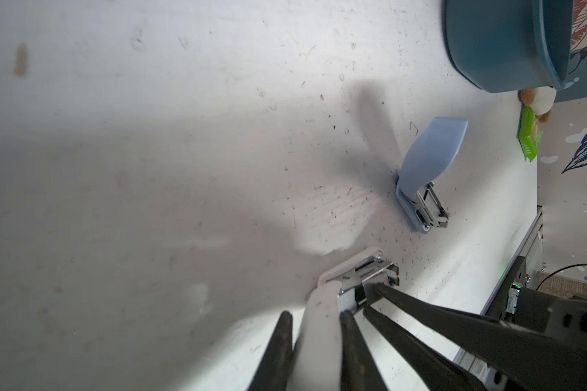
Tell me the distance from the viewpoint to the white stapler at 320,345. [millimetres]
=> It's roughly 71 mm from the lens.
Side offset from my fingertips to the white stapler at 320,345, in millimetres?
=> Looks like 2 mm right.
